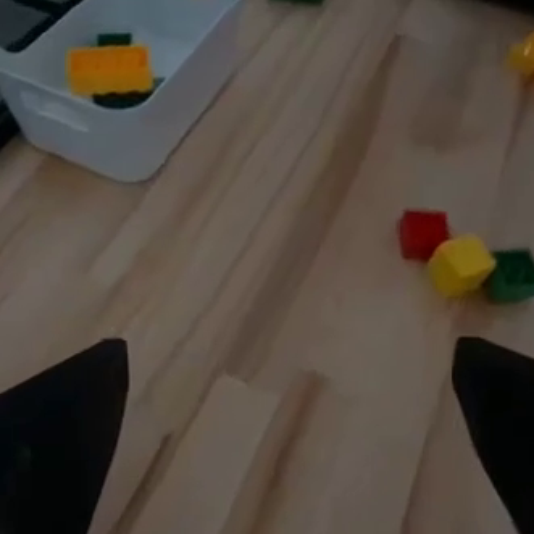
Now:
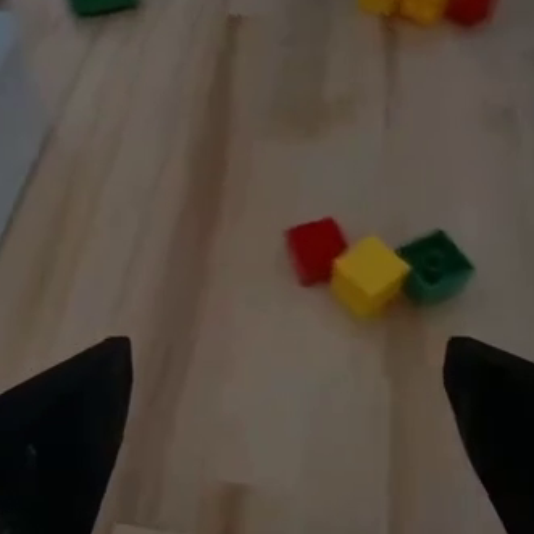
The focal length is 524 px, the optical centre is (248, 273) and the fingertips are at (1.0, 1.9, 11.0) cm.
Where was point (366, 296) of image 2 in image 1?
[457, 276]
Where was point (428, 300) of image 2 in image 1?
[500, 299]
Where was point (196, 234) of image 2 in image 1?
[329, 194]
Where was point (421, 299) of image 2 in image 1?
[495, 296]
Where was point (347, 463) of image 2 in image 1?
[405, 392]
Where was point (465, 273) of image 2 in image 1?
out of view
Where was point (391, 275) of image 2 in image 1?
[482, 265]
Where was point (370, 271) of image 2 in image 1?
[466, 259]
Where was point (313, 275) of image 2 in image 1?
[416, 252]
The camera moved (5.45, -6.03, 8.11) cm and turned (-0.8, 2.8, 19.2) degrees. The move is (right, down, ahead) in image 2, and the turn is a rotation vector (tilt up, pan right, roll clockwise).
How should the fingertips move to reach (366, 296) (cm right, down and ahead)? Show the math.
Match in image 1: (457, 276)
Lens distortion: small
Corrected for the turn = (457, 276) rotated by (0.8, -2.8, -19.2) degrees = (417, 205)
Disparity in y = 205 - 296 = -91 px
Pixels from centre = 205 - 273 = -68 px
Depth = (focal length * move down - pixels from centre * move ahead) / disparity = (524 * (-6.03) - (-68) * 8.11) / (-91) = (-3159.72 - (-551.48)) / (-91) = -2608.24 / (-91) = 28.7 cm
Right of the camera = (x - centre x) * depth / focal length = (366 - 248) * 28.7 / 524 = 6.5 cm
Down from the camera = (y - centre y) * depth / focal length = (296 - 273) * 28.7 / 524 = 1.3 cm
Offset = (right, down, depth) - fingertips = (6.5, 1.3, 28.7) - (1.0, 1.9, 11.0) = (5.5, -0.6, 17.7) cm
Between the fingers? no
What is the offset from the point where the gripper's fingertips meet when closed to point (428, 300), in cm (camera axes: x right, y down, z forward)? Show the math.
Match in image 1: (500, 299)
Lens distortion: small
Corrected for the turn = (500, 299) rotated by (0.8, -2.8, -19.2) degrees = (463, 213)
Disparity in y = 213 - 300 = -87 px
Pixels from centre = 213 - 273 = -60 px
Depth = (focal length * move down - pixels from centre * move ahead) / disparity = (524 * (-6.03) - (-60) * 8.11) / (-87) = (-3159.72 - (-486.6)) / (-87) = -2673.12 / (-87) = 30.7 cm
Right of the camera = (x - centre x) * depth / focal length = (428 - 248) * 30.7 / 524 = 10.5 cm
Down from the camera = (y - centre y) * depth / focal length = (300 - 273) * 30.7 / 524 = 1.6 cm
Offset = (right, down, depth) - fingertips = (10.5, 1.6, 30.7) - (1.0, 1.9, 11.0) = (9.5, -0.3, 19.7) cm
Between the fingers? no
